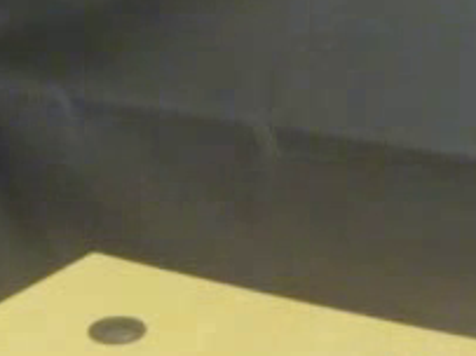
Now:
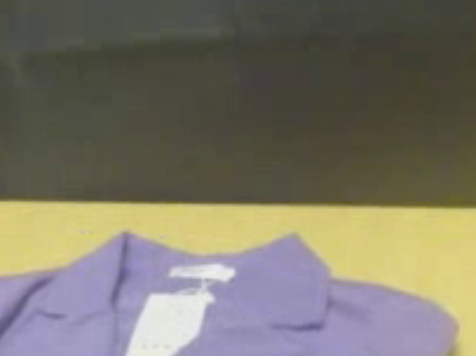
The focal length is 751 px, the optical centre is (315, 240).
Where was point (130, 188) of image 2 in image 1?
[374, 299]
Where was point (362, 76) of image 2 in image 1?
out of view
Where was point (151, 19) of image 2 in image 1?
[448, 124]
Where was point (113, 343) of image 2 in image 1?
out of view
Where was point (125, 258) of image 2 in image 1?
out of view
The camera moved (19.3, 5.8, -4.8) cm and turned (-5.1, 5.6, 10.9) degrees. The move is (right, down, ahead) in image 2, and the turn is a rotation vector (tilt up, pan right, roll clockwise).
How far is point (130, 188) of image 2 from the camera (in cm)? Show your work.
Match in image 1: (374, 299)
Lens distortion: too large to triangulate
Depth by eye ≈ 81.7 cm
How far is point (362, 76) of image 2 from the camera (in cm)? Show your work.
Match in image 1: out of view, so can't triangulate
Depth by eye ≈ 67.3 cm
